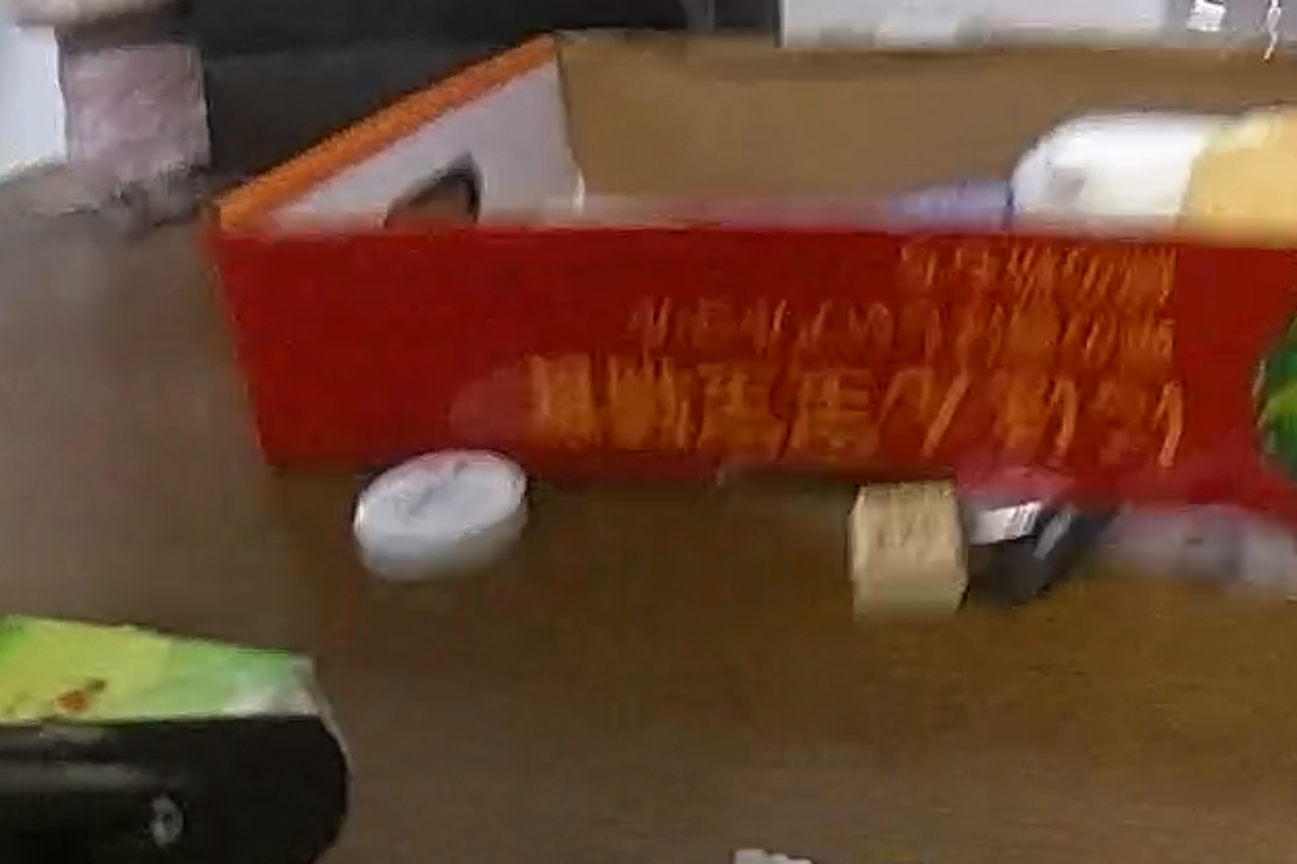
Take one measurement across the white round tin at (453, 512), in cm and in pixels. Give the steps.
True span ≈ 4.2 cm
Endpoints: (350, 533), (526, 498)
Span in the image = √((526 − 350)² + (533 − 498)²) = 179 px
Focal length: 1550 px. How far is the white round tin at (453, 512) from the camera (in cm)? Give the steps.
Depth = focal length × true span / span in the image = 1550 × 4.2 / 179 = 36.4 cm
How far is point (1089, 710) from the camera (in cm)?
28.7
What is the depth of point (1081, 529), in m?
0.333
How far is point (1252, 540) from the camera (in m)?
0.333
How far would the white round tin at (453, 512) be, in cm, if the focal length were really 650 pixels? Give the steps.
Depth = focal length × true span / span in the image = 650 × 4.2 / 179 = 15.3 cm
